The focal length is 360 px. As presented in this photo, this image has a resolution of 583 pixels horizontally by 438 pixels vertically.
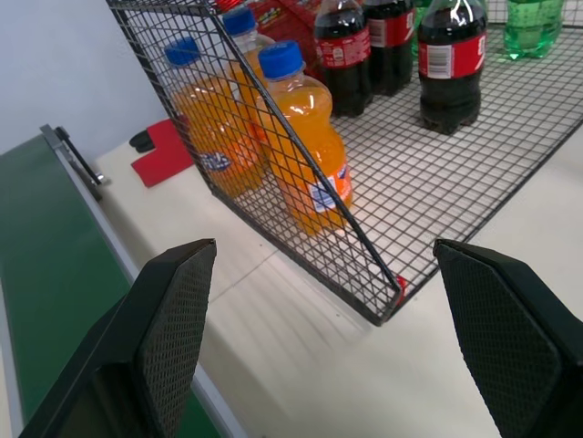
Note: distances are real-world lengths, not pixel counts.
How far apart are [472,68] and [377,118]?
0.411 ft

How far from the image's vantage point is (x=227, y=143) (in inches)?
13.45

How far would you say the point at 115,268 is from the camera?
0.256 meters

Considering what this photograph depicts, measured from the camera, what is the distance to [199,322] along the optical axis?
0.289 feet

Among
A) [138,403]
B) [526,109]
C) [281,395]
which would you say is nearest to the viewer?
[138,403]

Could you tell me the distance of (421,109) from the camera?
1.254 ft

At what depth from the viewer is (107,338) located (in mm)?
60

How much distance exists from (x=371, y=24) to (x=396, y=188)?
7.74 inches

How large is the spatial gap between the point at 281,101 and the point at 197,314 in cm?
19.1

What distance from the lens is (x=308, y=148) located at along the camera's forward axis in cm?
26.6

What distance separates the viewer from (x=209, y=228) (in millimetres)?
372

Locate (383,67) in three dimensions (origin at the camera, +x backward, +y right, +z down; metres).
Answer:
(-0.435, 0.111, -0.186)

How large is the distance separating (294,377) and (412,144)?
26.8 cm

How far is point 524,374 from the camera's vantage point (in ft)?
0.215

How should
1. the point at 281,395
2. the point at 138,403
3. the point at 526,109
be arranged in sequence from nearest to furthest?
the point at 138,403
the point at 281,395
the point at 526,109

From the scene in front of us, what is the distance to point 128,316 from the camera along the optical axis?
64 millimetres

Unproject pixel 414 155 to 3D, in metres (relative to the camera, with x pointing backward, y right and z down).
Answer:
(-0.373, 0.127, -0.067)

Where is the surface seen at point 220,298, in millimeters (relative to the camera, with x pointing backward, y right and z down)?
(-308, -60, 66)

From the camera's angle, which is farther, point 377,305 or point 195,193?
point 195,193

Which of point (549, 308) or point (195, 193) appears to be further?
point (195, 193)

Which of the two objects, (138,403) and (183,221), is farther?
(183,221)

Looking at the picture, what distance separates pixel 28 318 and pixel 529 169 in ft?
1.359
